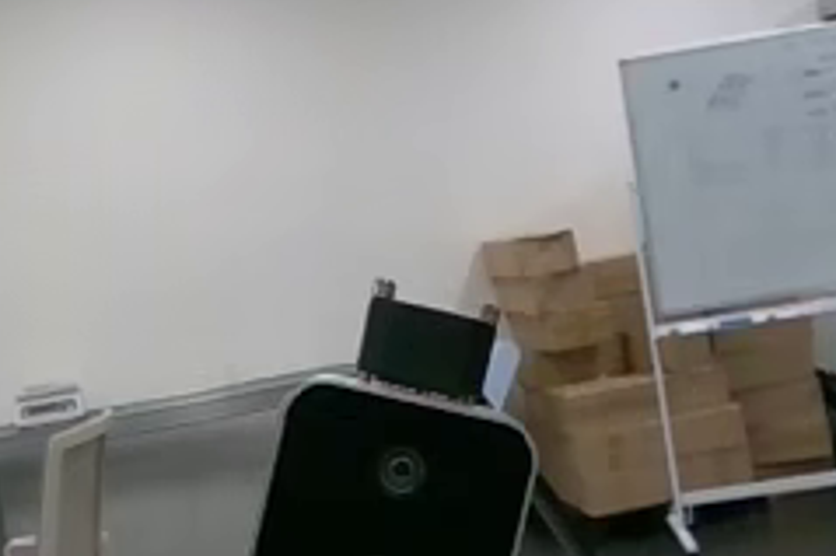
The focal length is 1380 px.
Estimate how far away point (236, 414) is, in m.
4.945
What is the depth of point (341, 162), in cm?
505.0
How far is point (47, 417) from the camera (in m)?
4.804
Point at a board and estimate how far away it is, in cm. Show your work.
Pixel: (739, 173)
Edges: (797, 30), (835, 296)
Size in pixels = √((835 − 797)² + (296 − 30)²) = 269 px
Real size ≈ 91.6 cm
Depth = focal length × real size ÷ size in pixels = 1380 × 91.6 ÷ 269 = 469.9 cm
